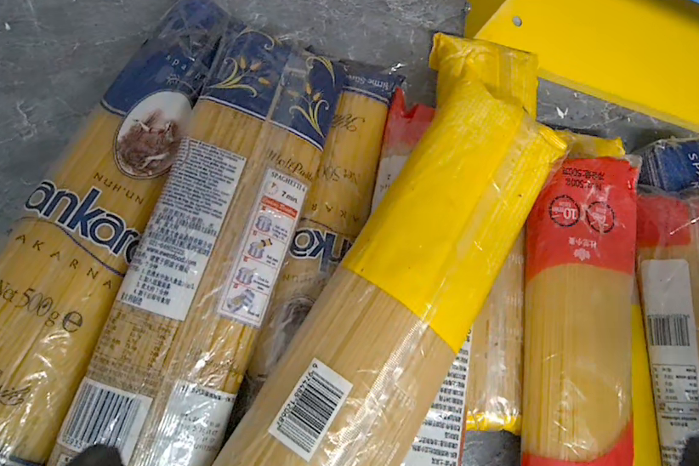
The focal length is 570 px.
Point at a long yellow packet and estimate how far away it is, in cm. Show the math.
Pixel: (385, 307)
Opposite edges: (315, 306), (444, 378)
Apparent size = sqrt((444 - 315)**2 + (378 - 306)**2) = 148 px
True size ~ 8.0 cm
Depth = focal length * true size / apparent size = 570 * 8.0 / 148 = 30.8 cm
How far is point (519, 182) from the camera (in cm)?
36.1
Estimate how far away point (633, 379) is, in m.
0.411
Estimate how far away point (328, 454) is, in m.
0.274
